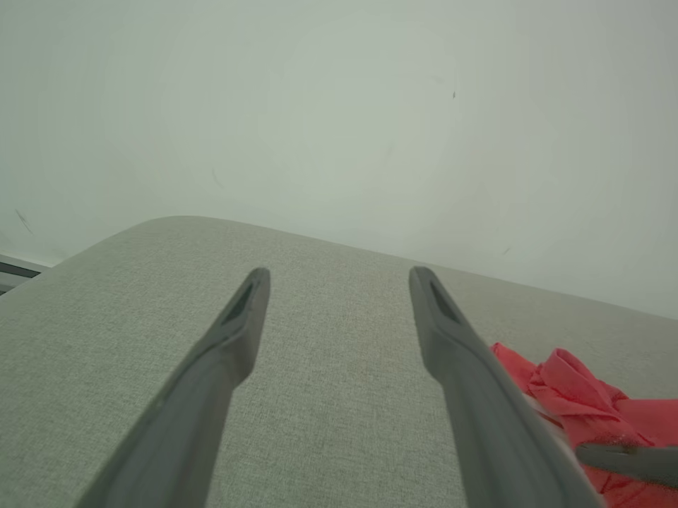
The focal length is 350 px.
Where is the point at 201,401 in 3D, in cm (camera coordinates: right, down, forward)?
(-2.6, 2.8, 6.3)

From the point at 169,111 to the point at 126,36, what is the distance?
136 mm

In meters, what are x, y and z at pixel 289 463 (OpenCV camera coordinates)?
(-0.030, 0.129, 0.202)

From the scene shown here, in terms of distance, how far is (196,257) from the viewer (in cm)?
39.9

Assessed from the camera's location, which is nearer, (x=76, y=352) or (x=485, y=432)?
(x=485, y=432)

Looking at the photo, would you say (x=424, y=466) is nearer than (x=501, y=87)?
Yes

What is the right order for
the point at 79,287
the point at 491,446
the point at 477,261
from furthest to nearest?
the point at 477,261, the point at 79,287, the point at 491,446

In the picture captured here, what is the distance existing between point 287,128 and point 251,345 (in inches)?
23.37

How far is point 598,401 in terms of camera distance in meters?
0.243

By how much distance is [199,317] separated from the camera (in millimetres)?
299

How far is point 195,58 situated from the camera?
589mm

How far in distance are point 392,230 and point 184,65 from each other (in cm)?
47.4

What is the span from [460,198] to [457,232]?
0.066 metres

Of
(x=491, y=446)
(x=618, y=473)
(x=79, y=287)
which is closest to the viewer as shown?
(x=491, y=446)

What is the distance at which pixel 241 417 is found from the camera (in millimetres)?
222

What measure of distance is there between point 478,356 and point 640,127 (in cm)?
71.7

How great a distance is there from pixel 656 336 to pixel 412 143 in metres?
0.452

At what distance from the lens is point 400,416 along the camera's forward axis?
240 millimetres

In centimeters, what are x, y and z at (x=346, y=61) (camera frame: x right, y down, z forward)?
(1.2, -31.9, 57.1)

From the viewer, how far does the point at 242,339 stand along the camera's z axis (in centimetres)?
7.9

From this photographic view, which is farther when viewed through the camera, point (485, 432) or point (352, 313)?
point (352, 313)

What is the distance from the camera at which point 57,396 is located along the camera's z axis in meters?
0.216

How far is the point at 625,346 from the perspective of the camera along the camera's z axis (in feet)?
1.267
